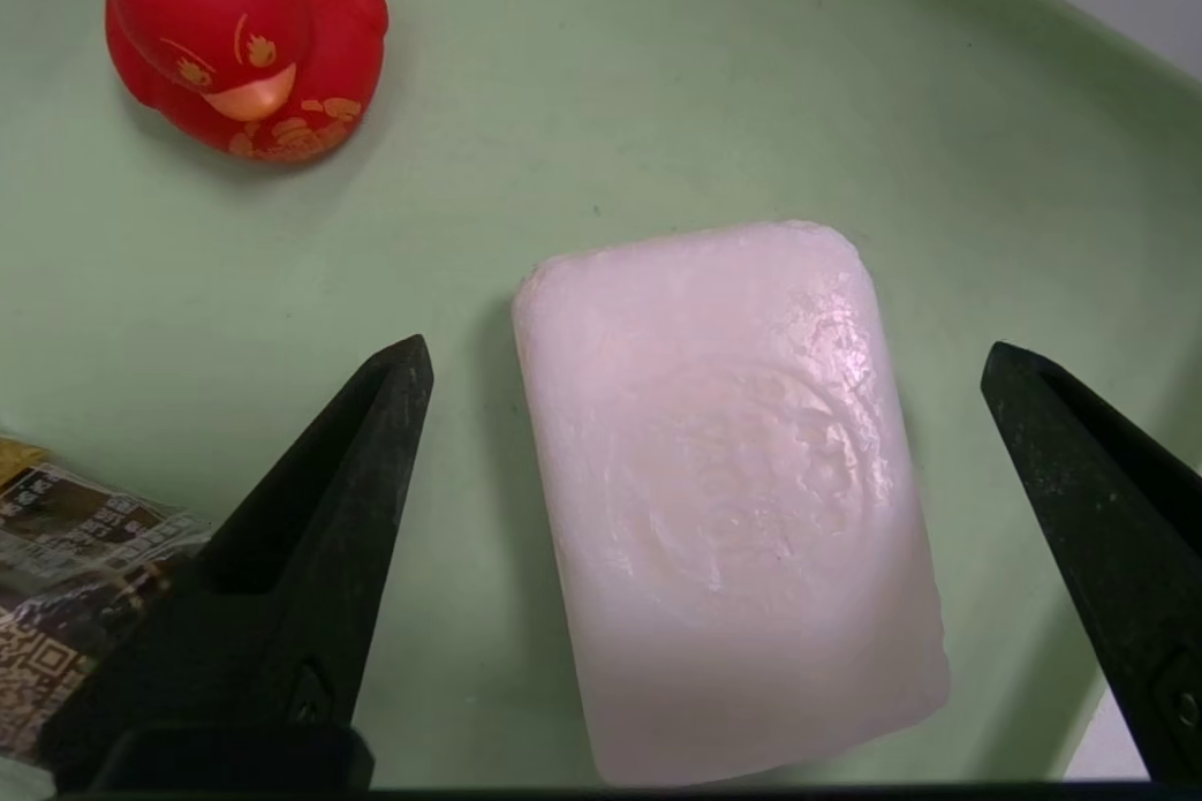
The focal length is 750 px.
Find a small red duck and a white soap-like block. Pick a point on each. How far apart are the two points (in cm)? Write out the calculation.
Small red duck: at (246, 47), depth ≈ 10.8 cm
White soap-like block: at (732, 499), depth ≈ 11.3 cm
Offset in the image plane ≈ 9.8 cm
Depth offset = 11.3 - 10.8 = 0.5 cm
Straight-line distance = √(offset in the image plane² + depth offset²) = √(9.8² + 0.5²) = 9.8 cm
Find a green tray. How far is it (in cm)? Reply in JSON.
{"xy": [164, 286], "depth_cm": 13.9}
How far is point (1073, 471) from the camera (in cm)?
9.6
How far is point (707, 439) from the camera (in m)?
0.114
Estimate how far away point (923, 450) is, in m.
0.143
